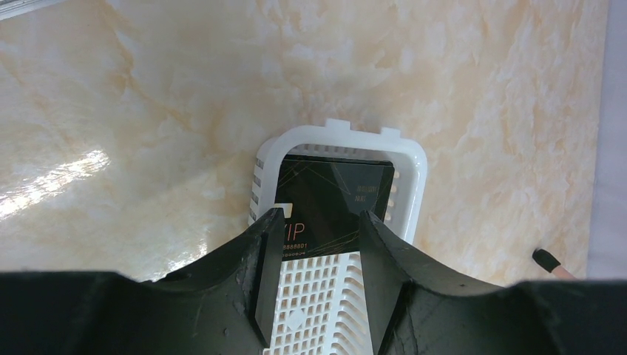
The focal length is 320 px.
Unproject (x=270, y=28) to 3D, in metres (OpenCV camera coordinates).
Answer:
(-0.025, -0.079, 0.168)

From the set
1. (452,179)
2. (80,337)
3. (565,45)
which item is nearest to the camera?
(80,337)

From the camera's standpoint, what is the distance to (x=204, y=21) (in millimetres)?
151

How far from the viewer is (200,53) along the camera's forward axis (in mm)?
154

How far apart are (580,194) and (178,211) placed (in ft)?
1.645

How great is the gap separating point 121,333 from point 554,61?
1.307 feet

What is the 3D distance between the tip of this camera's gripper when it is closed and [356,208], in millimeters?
52

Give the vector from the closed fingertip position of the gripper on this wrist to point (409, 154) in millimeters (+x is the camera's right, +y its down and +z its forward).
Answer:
(53, -32, 36)

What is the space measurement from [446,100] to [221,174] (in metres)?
0.180

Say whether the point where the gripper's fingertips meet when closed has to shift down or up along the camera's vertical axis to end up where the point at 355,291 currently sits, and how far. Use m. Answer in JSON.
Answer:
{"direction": "down", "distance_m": 0.068}

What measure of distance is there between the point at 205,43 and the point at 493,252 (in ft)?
1.139

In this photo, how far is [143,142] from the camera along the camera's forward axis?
0.152 m

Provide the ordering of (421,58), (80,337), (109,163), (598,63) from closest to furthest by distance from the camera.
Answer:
(80,337) < (109,163) < (421,58) < (598,63)

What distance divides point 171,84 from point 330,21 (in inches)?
3.72

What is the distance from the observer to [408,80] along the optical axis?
22.5 cm

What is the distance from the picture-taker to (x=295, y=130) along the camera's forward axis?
0.492 ft

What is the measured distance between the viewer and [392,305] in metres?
0.075

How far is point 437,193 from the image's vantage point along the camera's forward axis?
0.895 feet

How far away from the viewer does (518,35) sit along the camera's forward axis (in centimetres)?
27.3

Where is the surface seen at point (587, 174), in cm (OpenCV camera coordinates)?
(35.8, -0.5, 42.1)

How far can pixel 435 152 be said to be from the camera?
0.258 meters

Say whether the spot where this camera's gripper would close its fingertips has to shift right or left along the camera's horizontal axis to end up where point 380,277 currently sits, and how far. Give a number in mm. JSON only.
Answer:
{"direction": "right", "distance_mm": 18}

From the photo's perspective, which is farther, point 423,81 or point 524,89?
point 524,89

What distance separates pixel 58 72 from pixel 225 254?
0.111m

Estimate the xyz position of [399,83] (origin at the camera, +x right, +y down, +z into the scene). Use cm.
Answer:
(5.6, -6.5, 22.1)

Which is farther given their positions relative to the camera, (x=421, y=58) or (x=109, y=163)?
(x=421, y=58)

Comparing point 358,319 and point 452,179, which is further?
point 452,179
